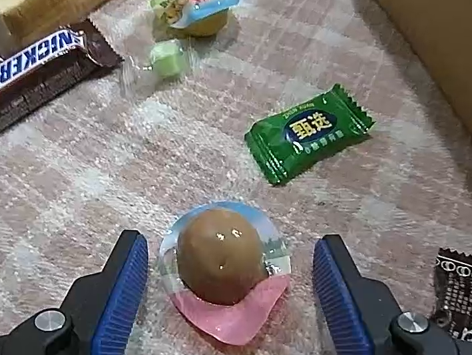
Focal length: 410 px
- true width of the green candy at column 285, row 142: 2.3 centimetres
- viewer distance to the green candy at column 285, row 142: 14.7 centimetres
